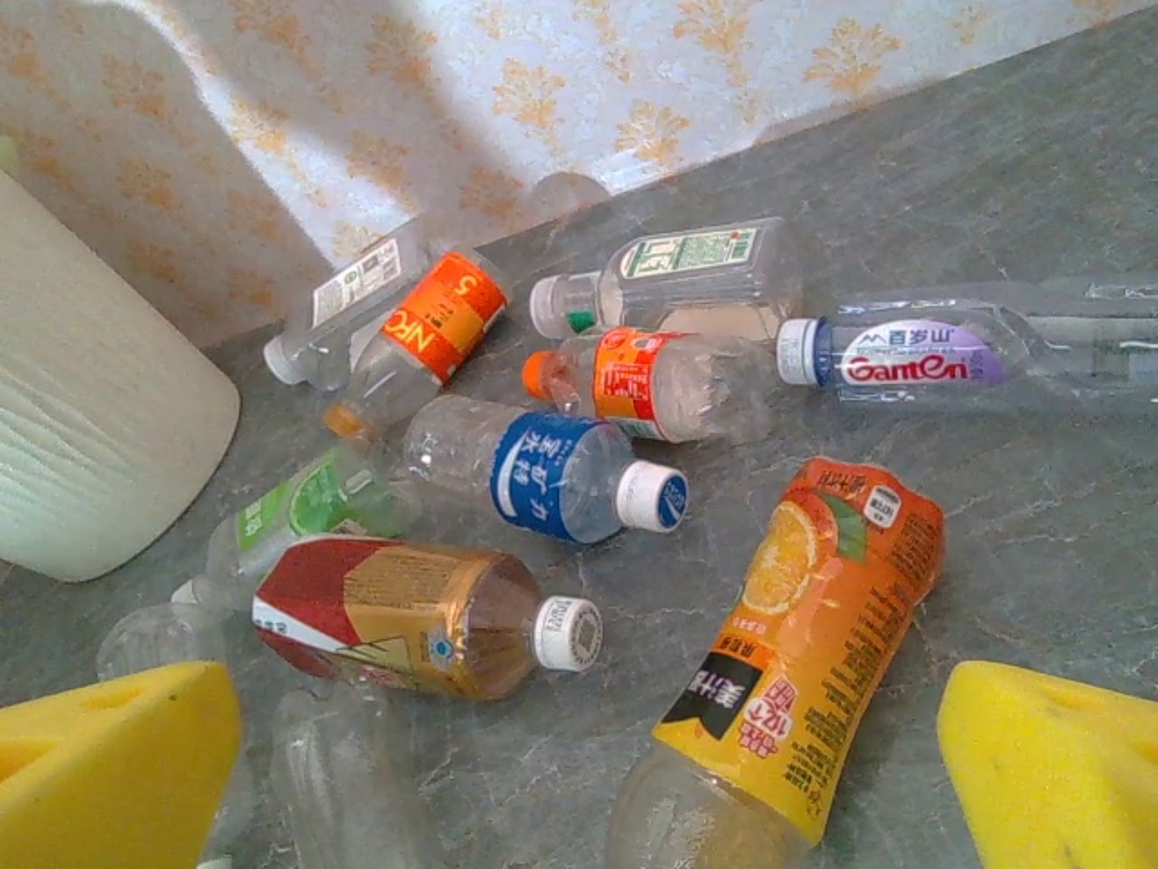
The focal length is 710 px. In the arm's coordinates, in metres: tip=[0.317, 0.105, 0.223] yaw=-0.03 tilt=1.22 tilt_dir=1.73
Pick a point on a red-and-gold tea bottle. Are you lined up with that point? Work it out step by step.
Red-and-gold tea bottle: at (408, 616)
Where the gripper would land if lowered straight down: below the picture
Offset right in the picture: about -0.158 m
Offset up in the picture: about 0.109 m
Picture right, in the arm's axes = (cos(yaw), sin(yaw)) = (cos(-0.03), sin(-0.03)) = (1.000, -0.030)
Picture up, in the arm's axes = (-sin(yaw), cos(yaw)) = (0.030, 1.000)
Move = offset right * picture right + offset up * picture up = -0.158 * (1.000, -0.030) + 0.109 * (0.030, 1.000) = (-0.155, 0.114) m
Goal = tip + move = (0.317, 0.105) + (-0.155, 0.114) = (0.162, 0.219) m
Distance to move = sqrt((-0.155)^2 + 0.114^2) = 0.192 m
Lined up (within 0.02 m)? 0.192 >= 0.02, so no
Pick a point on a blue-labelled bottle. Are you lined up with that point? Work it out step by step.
Blue-labelled bottle: at (543, 475)
Where the gripper would land if lowered straight down: below the picture
Offset right in the picture: about -0.094 m
Offset up in the picture: about 0.168 m
Picture right, in the arm's axes = (cos(yaw), sin(yaw)) = (cos(-0.03), sin(-0.03)) = (1.000, -0.030)
Picture up, in the arm's axes = (-sin(yaw), cos(yaw)) = (0.030, 1.000)
Move = offset right * picture right + offset up * picture up = -0.094 * (1.000, -0.030) + 0.168 * (0.030, 1.000) = (-0.089, 0.171) m
Goal = tip + move = (0.317, 0.105) + (-0.089, 0.171) = (0.228, 0.276) m
Distance to move = sqrt((-0.089)^2 + 0.171^2) = 0.193 m
Lined up (within 0.02 m)? 0.193 >= 0.02, so no
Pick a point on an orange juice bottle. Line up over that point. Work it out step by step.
Orange juice bottle: at (815, 634)
Where the gripper would land if lowered straight down: below the picture
Offset right in the picture: about 0.010 m
Offset up in the picture: about 0.070 m
Picture right, in the arm's axes = (cos(yaw), sin(yaw)) = (cos(-0.03), sin(-0.03)) = (1.000, -0.030)
Picture up, in the arm's axes = (-sin(yaw), cos(yaw)) = (0.030, 1.000)
Move = offset right * picture right + offset up * picture up = 0.010 * (1.000, -0.030) + 0.070 * (0.030, 1.000) = (0.012, 0.070) m
Goal = tip + move = (0.317, 0.105) + (0.012, 0.070) = (0.329, 0.175) m
Distance to move = sqrt(0.012^2 + 0.070^2) = 0.071 m
Lined up already (within 0.02 m)? 0.071 >= 0.02, so no
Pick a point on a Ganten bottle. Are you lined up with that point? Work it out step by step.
Ganten bottle: at (923, 348)
Where the gripper would land if lowered straight down: below the picture
Offset right in the picture: about 0.078 m
Offset up in the picture: about 0.184 m
Picture right, in the arm's axes = (cos(yaw), sin(yaw)) = (cos(-0.03), sin(-0.03)) = (1.000, -0.030)
Picture up, in the arm's axes = (-sin(yaw), cos(yaw)) = (0.030, 1.000)
Move = offset right * picture right + offset up * picture up = 0.078 * (1.000, -0.030) + 0.184 * (0.030, 1.000) = (0.084, 0.182) m
Goal = tip + move = (0.317, 0.105) + (0.084, 0.182) = (0.401, 0.287) m
Distance to move = sqrt(0.084^2 + 0.182^2) = 0.200 m
Lined up (within 0.02 m)? 0.200 >= 0.02, so no
